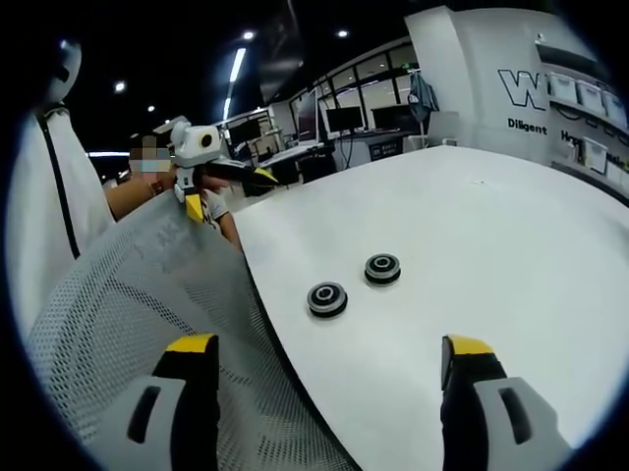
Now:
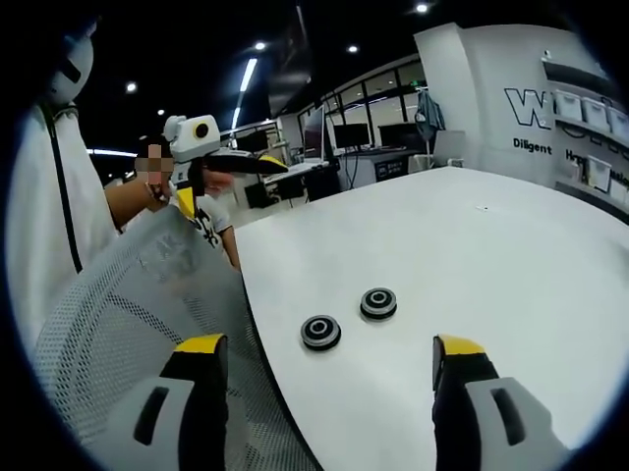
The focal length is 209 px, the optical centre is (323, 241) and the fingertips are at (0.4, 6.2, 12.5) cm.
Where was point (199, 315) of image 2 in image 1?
[200, 298]
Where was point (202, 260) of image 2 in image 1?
[203, 246]
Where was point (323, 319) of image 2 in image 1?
[329, 285]
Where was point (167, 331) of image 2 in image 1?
[169, 315]
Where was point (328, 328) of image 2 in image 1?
[334, 294]
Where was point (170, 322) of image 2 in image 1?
[172, 305]
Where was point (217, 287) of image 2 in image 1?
[219, 271]
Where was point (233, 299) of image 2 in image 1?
[236, 279]
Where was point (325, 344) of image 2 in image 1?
[332, 310]
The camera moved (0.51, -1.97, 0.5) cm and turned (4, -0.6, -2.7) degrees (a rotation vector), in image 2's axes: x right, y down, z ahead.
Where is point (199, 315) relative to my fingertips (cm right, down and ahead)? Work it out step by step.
Match in image 1: (200, 298)
Lens distortion: too large to triangulate
Depth by eye ≈ 21.0 cm
Right of the camera ≈ -15.2 cm
Down from the camera ≈ 9.1 cm
Offset = (right, down, depth) - fingertips = (-15.2, 9.1, 21.0) - (0.4, 6.2, 12.5) = (-15.6, 2.9, 8.5) cm
Would closing now pinch that exact spot? no
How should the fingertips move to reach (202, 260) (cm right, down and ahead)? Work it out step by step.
Match in image 1: (203, 246)
Lens distortion: too large to triangulate
Depth by eye ≈ 29.9 cm
Right of the camera ≈ -19.7 cm
Down from the camera ≈ 3.2 cm
Offset = (right, down, depth) - fingertips = (-19.7, 3.2, 29.9) - (0.4, 6.2, 12.5) = (-20.1, -3.0, 17.4) cm
Would closing now pinch that exact spot? no
